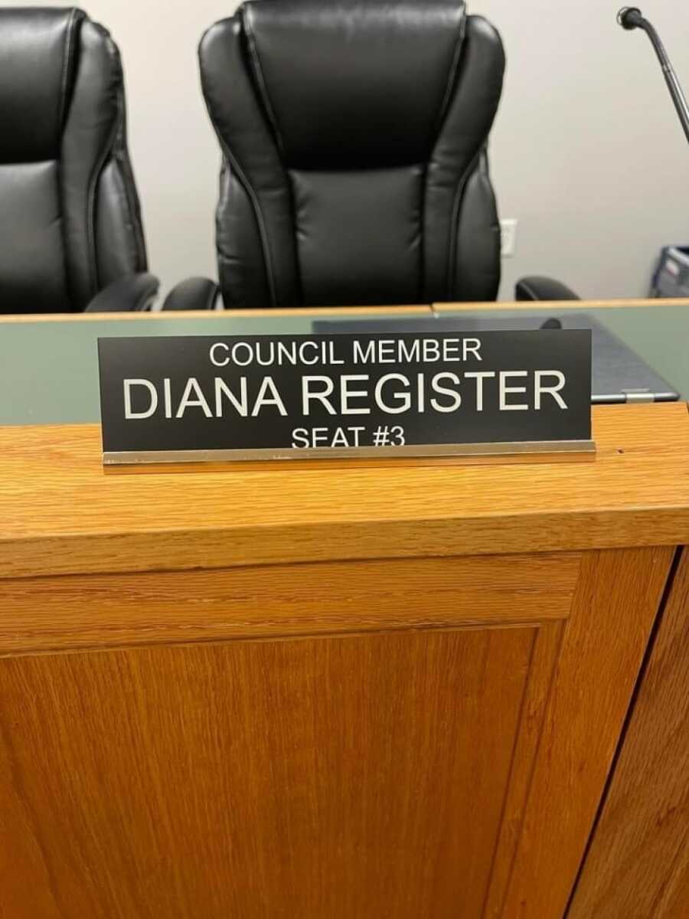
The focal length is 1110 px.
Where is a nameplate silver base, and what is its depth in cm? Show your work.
Location: (353, 451)
Edge pixels: (102, 459), (592, 447)
Apparent span = √((592 − 102)² + (459 − 447)²) = 490 px
Real span ≈ 25.7 cm
Depth = focal length × real span / apparent span = 1110 × 25.7 / 490 = 58.2 cm
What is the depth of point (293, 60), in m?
1.02
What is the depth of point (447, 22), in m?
1.03
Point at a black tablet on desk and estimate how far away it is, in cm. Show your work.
Location: (605, 354)
Edge pixels: (316, 321), (677, 392)
Apparent span = √((677 − 316)² + (392 − 321)²) = 368 px
Real span ≈ 24.9 cm
Depth = focal length × real span / apparent span = 1110 × 24.9 / 368 = 75.1 cm
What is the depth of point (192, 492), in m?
0.56
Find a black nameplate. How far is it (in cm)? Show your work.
Location: (344, 395)
Edge pixels: (102, 399), (587, 391)
Apparent span = √((587 − 102)² + (399 − 391)²) = 485 px
Real span ≈ 24.9 cm
Depth = focal length × real span / apparent span = 1110 × 24.9 / 485 = 57.0 cm
